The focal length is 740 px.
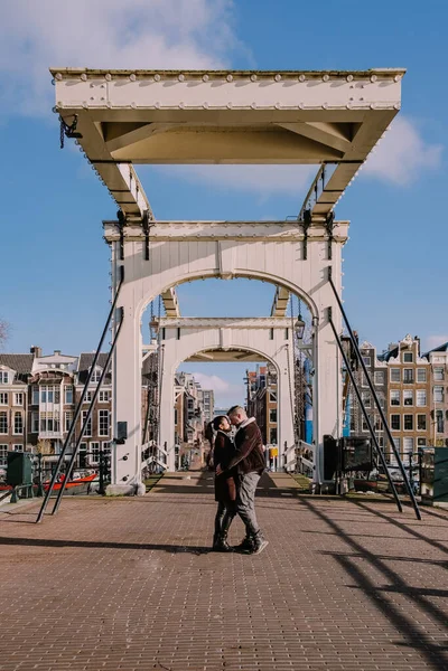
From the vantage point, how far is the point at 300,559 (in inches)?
299

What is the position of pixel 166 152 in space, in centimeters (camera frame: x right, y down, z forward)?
(-94, -299, 1198)

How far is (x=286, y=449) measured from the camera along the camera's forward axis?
24406mm

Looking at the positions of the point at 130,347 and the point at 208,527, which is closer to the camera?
the point at 208,527

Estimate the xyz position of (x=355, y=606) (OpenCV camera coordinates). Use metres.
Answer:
(1.03, 2.13, 5.77)

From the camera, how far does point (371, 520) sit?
1062cm

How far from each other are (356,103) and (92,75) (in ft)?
11.8

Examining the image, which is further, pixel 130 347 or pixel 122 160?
pixel 130 347

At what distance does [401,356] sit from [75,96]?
53.3 meters

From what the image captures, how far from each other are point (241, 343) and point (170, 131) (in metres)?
13.6

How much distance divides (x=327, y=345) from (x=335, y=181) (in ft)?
11.3

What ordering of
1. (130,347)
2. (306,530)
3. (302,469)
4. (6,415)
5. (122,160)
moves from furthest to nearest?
1. (6,415)
2. (302,469)
3. (130,347)
4. (122,160)
5. (306,530)

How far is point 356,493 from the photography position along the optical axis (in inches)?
567

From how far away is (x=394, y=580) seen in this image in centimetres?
667

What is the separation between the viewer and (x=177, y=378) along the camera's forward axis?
72.2 m

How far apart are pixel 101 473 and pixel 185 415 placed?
6432 cm

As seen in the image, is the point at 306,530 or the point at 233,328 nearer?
the point at 306,530

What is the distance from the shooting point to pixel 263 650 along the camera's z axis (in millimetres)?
4730

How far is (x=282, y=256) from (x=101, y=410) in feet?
154

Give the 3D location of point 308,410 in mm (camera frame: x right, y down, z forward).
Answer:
(2464, 2203, 21422)

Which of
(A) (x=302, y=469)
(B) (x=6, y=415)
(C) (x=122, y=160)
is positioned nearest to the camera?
(C) (x=122, y=160)

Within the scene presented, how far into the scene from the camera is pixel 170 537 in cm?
903

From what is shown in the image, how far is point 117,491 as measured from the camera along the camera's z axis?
46.0 ft
